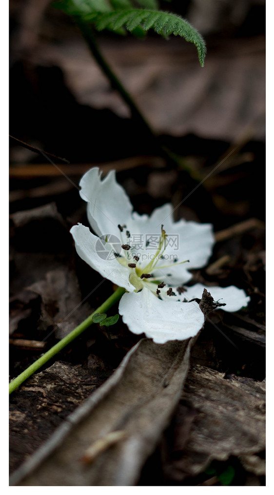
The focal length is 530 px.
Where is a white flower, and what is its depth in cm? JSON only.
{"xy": [147, 260], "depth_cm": 12.2}
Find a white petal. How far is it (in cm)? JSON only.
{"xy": [177, 244], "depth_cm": 13.4}
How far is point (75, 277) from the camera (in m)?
0.12
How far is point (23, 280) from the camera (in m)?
0.13
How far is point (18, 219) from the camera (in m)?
0.13
